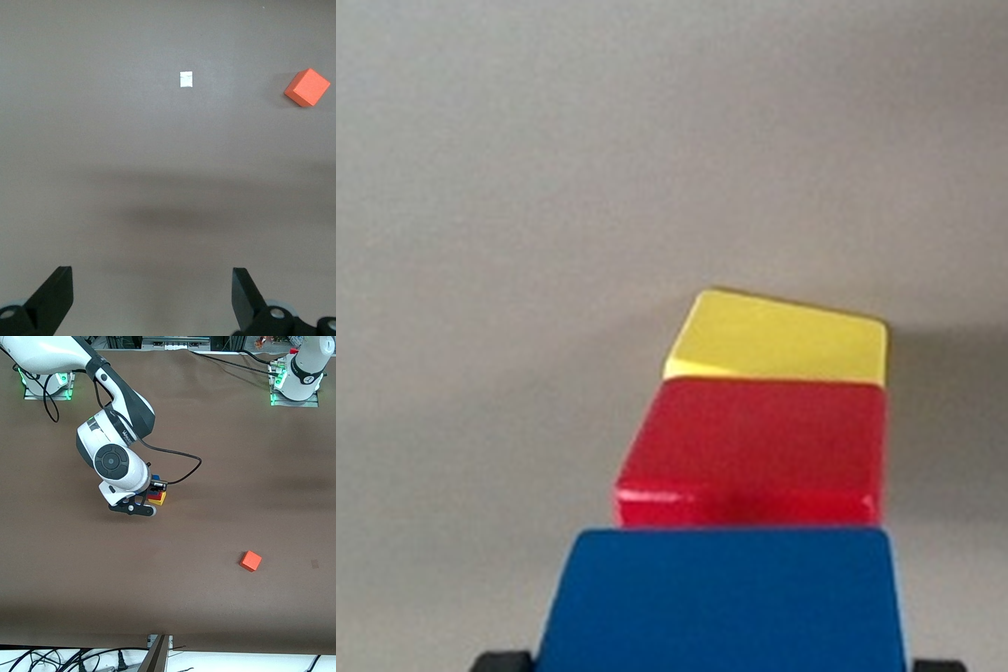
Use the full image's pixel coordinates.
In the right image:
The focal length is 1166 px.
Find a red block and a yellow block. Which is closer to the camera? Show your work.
Red block: at (754, 454), depth ≈ 22.3 cm
Yellow block: at (778, 340), depth ≈ 27.2 cm
Compare the depths: 22.3 < 27.2
Closer to the camera: red block
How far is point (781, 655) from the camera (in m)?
0.15
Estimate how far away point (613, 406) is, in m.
0.31
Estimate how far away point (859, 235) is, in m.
0.29
